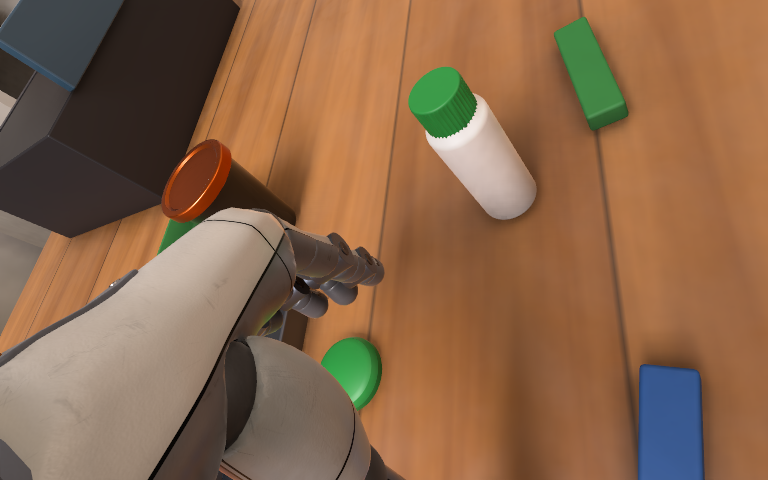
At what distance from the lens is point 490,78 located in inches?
12.52

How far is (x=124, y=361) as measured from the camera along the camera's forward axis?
0.241 feet

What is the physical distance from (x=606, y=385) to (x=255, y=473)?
0.526ft

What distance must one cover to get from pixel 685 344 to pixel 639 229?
5.7 cm

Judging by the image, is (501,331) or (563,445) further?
(501,331)

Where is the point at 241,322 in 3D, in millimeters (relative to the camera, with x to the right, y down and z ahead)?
(-31, 18, 101)

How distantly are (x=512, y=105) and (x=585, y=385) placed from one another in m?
0.179

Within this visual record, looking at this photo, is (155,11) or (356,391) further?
(155,11)

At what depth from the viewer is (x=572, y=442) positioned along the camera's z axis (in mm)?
195

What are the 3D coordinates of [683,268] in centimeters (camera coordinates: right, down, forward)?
(13.1, 1.2, 19.9)

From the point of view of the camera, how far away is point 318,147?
1.319 feet

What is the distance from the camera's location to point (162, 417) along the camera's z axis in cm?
7.2

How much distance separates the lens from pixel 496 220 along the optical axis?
0.868 ft

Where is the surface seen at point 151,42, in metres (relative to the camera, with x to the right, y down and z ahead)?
(-0.278, -0.236, 0.546)

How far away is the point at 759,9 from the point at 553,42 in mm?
105

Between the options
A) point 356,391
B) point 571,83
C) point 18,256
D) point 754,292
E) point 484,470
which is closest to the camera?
point 754,292

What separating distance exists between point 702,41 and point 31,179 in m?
0.631

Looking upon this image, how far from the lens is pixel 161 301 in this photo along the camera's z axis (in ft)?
0.294

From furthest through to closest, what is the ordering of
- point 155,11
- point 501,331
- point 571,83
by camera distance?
point 155,11, point 571,83, point 501,331

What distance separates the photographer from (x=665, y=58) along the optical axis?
249 millimetres

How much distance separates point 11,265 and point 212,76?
1.599 m

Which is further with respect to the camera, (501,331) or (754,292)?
(501,331)

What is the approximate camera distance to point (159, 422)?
0.235ft
